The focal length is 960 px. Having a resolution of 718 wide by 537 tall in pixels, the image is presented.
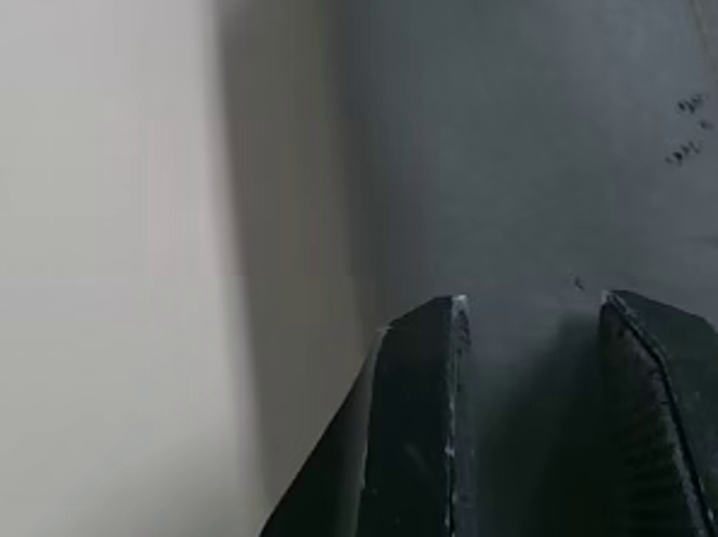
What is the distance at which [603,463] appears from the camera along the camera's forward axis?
9.5 cm

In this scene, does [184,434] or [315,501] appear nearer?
[315,501]

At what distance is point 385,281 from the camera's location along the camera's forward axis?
108 millimetres

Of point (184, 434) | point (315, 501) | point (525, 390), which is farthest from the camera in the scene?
point (184, 434)

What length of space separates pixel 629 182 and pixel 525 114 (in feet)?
0.047

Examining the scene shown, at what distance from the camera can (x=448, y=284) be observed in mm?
104

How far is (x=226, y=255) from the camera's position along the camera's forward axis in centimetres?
13.8

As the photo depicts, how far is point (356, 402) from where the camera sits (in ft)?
0.257

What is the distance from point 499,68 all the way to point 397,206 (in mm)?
21

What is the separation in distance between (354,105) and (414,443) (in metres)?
0.058

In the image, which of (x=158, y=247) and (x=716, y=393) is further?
(x=158, y=247)

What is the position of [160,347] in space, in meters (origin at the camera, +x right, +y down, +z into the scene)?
(-0.027, 0.011, 0.133)

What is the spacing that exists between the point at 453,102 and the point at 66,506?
70 mm

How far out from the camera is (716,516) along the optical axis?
0.062m

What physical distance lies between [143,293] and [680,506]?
8.8 cm

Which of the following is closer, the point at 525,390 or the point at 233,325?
the point at 525,390

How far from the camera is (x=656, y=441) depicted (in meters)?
0.072

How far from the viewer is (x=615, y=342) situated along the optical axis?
0.297ft

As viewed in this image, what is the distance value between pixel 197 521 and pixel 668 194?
71 millimetres

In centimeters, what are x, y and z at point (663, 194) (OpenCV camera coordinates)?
(3.4, -0.8, 10.5)

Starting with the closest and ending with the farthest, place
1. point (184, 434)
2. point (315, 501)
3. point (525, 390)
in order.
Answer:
point (315, 501) → point (525, 390) → point (184, 434)

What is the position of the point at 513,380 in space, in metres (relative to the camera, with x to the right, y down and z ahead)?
(0.016, 0.012, 0.098)

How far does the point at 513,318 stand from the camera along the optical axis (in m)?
0.101
